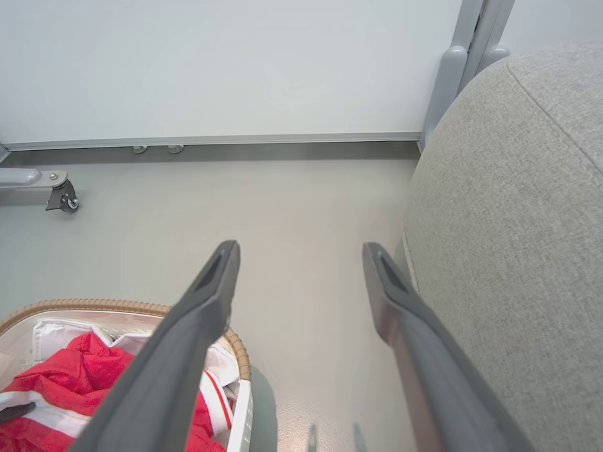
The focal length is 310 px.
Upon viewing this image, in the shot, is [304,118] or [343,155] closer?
[304,118]

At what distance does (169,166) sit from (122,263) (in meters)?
0.265

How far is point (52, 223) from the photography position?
601 mm

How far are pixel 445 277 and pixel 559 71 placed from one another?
0.176 m

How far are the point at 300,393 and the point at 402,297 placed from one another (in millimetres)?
367

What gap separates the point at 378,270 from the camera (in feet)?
0.306

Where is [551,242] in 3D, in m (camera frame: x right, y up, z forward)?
(0.139, -0.009, 0.174)

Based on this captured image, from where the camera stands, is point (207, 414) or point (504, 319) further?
point (207, 414)

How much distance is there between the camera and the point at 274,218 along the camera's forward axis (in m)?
0.585

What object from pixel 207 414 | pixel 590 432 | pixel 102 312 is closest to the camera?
pixel 590 432

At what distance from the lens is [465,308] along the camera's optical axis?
235 millimetres

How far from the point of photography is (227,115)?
59.4cm

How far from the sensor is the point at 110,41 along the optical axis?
0.492 metres

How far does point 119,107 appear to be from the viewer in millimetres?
585

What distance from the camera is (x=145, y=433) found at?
52mm

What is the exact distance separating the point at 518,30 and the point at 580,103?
0.390 metres

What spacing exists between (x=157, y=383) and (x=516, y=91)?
294 mm

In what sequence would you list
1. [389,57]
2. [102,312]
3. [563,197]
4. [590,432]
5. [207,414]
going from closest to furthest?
[590,432], [563,197], [207,414], [102,312], [389,57]

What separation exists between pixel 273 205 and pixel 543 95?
45.1cm

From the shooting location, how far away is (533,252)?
18.2 centimetres

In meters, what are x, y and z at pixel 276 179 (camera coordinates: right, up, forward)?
(-0.054, 0.098, 0.653)

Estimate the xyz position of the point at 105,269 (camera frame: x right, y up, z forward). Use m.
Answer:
(-0.344, -0.077, 0.525)

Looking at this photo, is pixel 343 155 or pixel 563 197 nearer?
pixel 563 197
